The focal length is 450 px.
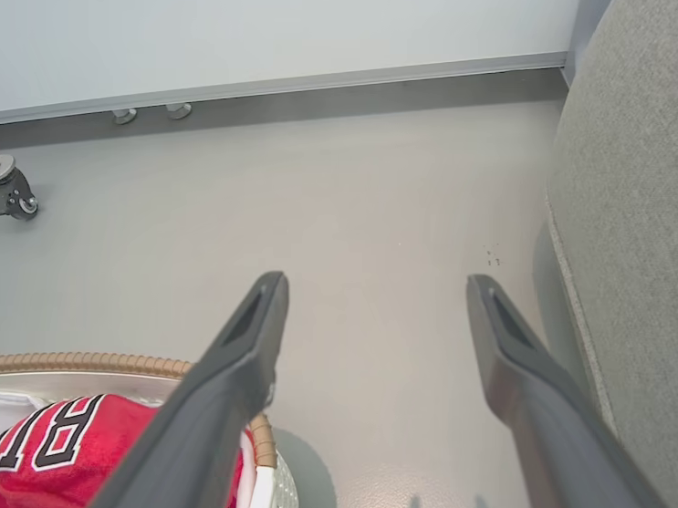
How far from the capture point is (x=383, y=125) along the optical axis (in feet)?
1.992

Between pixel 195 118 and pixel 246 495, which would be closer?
pixel 246 495

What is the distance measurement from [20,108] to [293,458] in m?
0.618

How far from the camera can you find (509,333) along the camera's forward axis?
88 millimetres

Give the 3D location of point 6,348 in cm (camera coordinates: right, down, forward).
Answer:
(-36.4, 10.4, 50.0)

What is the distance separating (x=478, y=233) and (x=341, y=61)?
27.4 centimetres

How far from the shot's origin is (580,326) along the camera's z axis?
0.924 ft

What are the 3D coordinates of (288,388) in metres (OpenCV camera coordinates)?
(-0.045, 0.124, 0.416)

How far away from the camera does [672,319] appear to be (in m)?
0.179

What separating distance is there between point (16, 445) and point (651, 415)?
1.164 feet

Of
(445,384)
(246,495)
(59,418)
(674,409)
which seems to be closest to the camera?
(674,409)

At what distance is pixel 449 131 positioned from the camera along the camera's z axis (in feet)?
1.900

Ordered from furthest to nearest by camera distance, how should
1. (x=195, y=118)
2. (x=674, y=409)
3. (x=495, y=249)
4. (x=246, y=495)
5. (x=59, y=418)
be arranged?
(x=195, y=118) → (x=495, y=249) → (x=59, y=418) → (x=246, y=495) → (x=674, y=409)

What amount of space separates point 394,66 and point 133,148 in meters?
0.401

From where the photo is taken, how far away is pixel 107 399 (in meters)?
0.299

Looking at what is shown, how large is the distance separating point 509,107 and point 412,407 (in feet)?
1.378

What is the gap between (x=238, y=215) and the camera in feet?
1.821

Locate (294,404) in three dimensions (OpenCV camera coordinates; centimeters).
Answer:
(-4.0, 13.6, 40.7)

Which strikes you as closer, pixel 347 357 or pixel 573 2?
pixel 347 357

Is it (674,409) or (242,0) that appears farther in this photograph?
(242,0)

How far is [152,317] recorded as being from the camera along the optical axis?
489 mm

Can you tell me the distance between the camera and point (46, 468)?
0.271 metres

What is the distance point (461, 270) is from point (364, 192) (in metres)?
0.157
